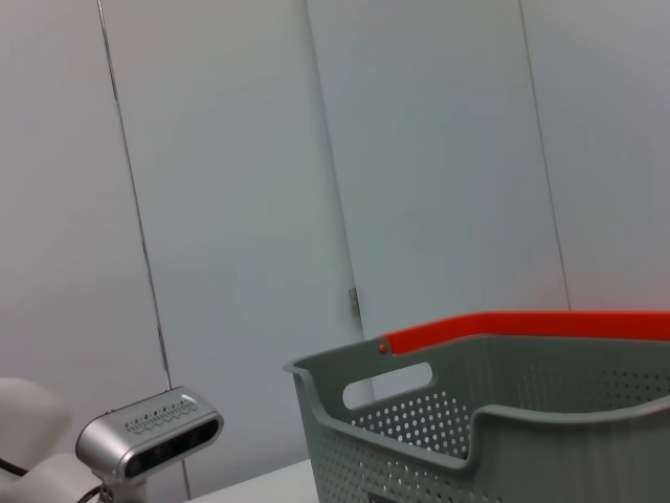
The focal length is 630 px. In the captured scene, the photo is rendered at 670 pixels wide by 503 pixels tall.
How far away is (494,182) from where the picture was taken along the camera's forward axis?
710 millimetres

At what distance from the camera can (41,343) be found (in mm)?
819

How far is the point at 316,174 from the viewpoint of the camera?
96.1 cm

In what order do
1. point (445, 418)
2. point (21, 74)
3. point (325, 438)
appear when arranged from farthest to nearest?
point (21, 74)
point (445, 418)
point (325, 438)

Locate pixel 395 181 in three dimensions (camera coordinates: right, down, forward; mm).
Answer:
(73, -97, 856)

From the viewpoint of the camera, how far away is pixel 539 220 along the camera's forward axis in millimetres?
665

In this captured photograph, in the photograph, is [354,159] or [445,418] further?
[354,159]

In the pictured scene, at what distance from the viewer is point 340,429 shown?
1.606ft

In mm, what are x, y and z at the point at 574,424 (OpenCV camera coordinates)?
(112, 82, 308)

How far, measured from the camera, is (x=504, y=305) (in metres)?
0.73

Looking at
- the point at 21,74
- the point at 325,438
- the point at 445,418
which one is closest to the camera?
the point at 325,438

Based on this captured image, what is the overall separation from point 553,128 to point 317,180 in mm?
412

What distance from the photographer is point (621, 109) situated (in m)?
0.57

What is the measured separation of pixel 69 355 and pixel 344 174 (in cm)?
45.3

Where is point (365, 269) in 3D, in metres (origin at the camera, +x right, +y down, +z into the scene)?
(0.037, 0.024, 0.948)

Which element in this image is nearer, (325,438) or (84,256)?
(325,438)

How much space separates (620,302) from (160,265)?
58.1 cm

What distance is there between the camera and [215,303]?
0.91 metres

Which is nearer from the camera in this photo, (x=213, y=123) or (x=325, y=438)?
(x=325, y=438)

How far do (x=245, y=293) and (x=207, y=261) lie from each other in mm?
72

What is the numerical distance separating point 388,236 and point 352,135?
0.518 feet

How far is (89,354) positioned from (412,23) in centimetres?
59.2

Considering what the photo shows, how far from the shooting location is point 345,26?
35.15 inches
